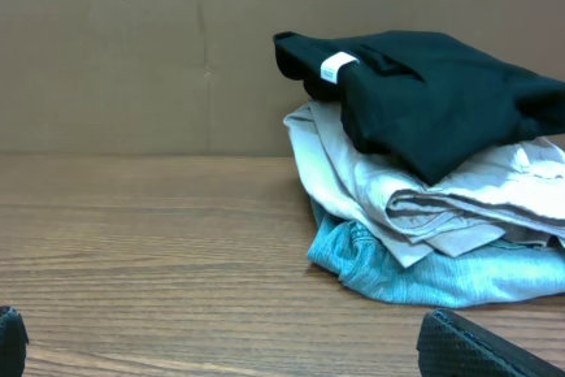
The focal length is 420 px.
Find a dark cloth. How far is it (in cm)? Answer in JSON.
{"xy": [439, 102], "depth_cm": 34.2}
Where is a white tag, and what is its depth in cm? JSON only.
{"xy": [342, 59], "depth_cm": 37.9}
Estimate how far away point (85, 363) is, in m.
0.311
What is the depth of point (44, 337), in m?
0.335
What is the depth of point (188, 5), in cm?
54.2
